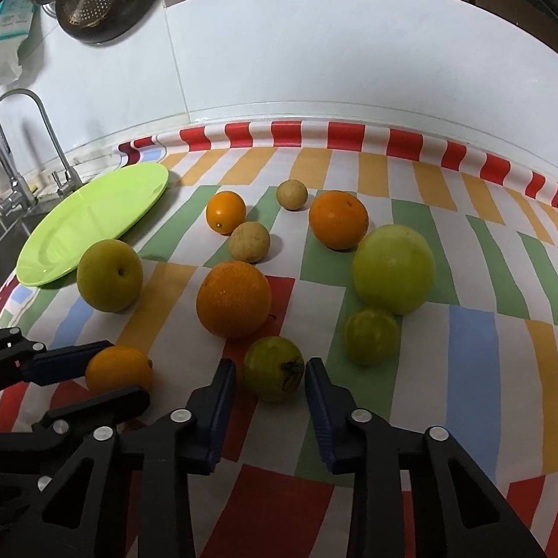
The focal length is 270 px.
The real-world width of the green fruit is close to one inch.
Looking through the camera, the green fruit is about four inches away.
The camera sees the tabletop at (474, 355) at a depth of five inches.
